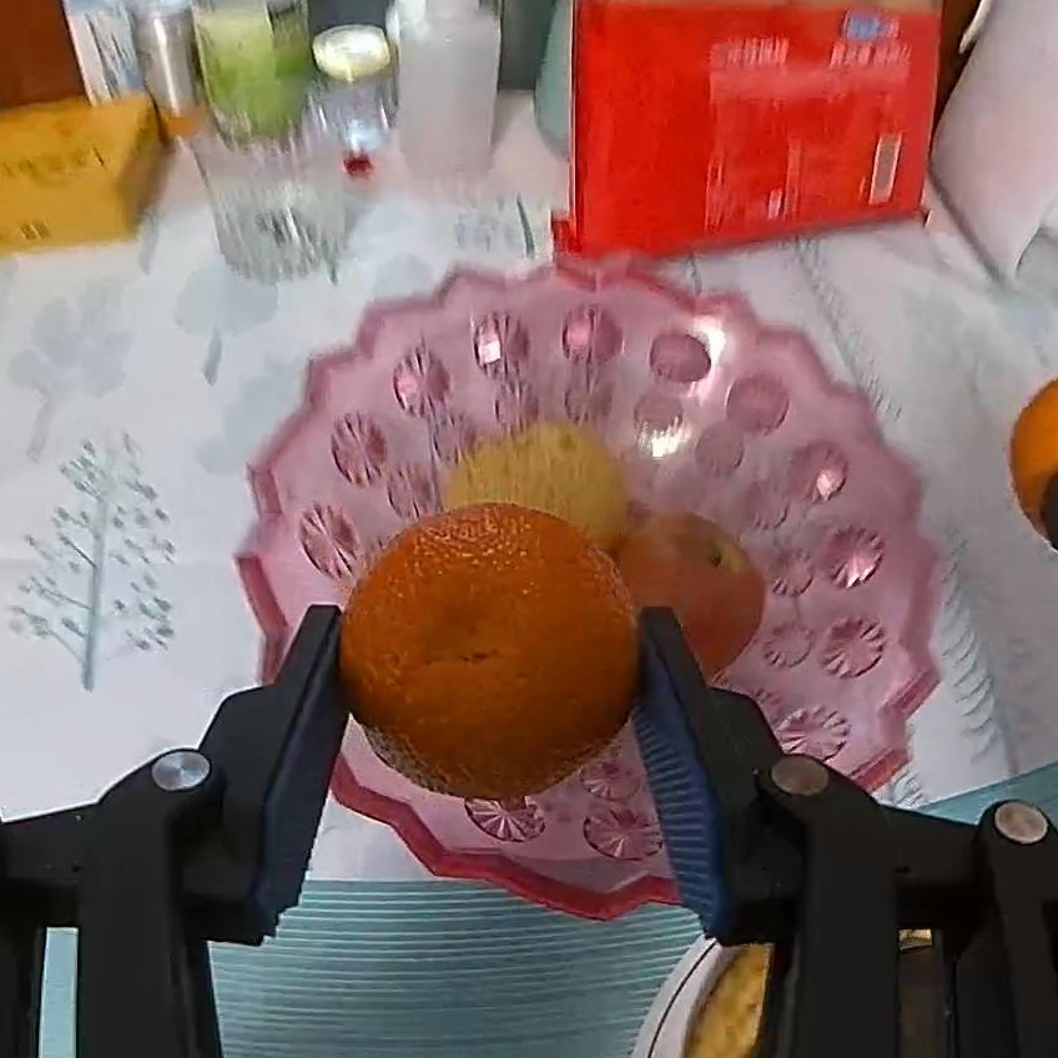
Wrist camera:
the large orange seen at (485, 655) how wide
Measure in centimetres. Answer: 4.2 cm.
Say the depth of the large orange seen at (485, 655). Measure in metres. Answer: 0.097 m.
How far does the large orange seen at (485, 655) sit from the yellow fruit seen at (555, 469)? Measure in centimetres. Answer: 18.8 cm.
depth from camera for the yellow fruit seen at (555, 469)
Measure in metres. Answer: 0.282 m.
